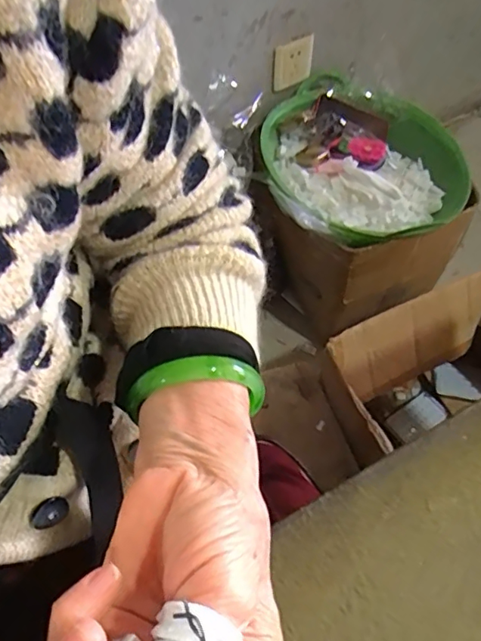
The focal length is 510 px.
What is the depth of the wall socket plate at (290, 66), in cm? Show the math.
Endpoints: (312, 33), (273, 91)
True span ≈ 13.4 cm
Span in the image = √((312 - 273)² + (91 - 33)²) = 70 px
Depth = focal length × true span / span in the image = 510 × 13.4 / 70 = 97.6 cm
